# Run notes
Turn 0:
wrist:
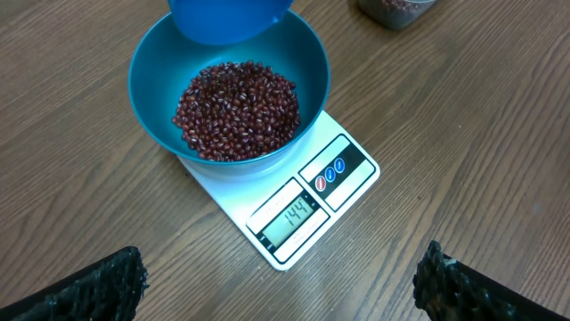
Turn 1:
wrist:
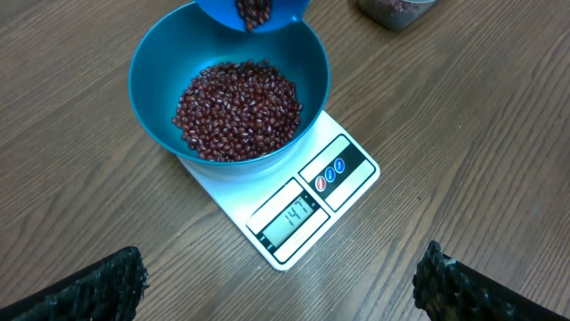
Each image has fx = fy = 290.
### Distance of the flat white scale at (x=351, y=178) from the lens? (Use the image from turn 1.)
~0.305 metres.

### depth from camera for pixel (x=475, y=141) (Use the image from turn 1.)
~0.344 metres.

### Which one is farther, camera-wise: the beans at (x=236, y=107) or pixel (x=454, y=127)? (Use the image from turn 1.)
Pixel (x=454, y=127).

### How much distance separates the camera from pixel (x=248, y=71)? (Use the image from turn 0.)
~0.299 metres.

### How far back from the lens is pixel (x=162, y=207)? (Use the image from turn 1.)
~0.302 metres.

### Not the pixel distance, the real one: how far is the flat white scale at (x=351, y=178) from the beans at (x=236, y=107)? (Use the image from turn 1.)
~0.139 metres.

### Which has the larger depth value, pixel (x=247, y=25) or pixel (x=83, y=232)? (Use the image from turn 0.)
Pixel (x=83, y=232).

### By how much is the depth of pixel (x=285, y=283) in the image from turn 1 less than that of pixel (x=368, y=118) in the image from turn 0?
0.066 metres.

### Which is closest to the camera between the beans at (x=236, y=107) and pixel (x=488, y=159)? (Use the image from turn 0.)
The beans at (x=236, y=107).

